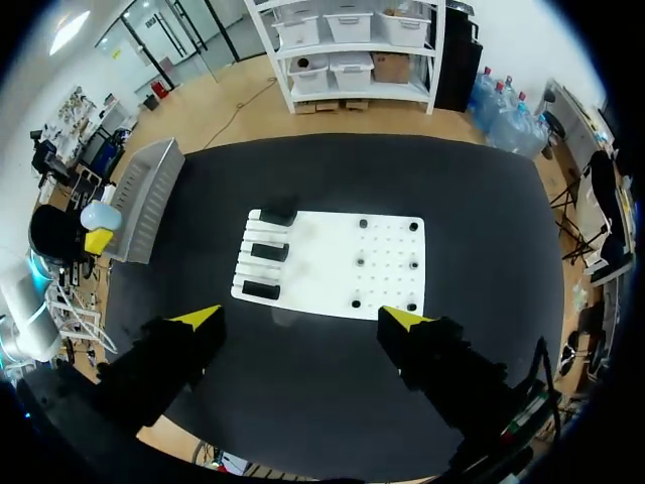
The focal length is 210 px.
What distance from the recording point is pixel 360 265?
298 millimetres

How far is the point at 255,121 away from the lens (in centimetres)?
165.6

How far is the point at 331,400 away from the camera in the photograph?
0.242 metres

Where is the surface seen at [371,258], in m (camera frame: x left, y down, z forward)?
(-0.089, 0.034, 0.300)

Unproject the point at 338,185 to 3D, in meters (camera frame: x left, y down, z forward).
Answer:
(-0.049, -0.087, 0.362)

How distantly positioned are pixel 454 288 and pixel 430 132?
1.435 meters

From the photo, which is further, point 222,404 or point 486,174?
point 486,174

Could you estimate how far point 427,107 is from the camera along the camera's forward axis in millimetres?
1258

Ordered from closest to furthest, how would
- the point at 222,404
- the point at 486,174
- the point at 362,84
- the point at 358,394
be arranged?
the point at 358,394, the point at 222,404, the point at 486,174, the point at 362,84

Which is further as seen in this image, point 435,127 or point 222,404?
point 435,127

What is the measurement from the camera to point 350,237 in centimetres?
31.8

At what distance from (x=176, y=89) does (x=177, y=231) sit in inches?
164.73

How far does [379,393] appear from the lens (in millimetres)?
232

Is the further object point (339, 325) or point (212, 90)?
point (212, 90)

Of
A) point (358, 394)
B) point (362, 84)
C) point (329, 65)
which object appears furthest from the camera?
point (362, 84)

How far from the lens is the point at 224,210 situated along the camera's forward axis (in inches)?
15.62

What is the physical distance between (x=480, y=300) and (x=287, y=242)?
328 millimetres

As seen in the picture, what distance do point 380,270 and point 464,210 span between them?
190 mm

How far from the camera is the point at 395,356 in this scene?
7.6 cm

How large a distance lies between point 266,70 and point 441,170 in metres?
2.722

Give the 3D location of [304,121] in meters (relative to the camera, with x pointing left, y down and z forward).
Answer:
(0.038, -0.898, 1.514)

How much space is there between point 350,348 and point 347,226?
0.183 meters

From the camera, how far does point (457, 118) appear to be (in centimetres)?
122.3
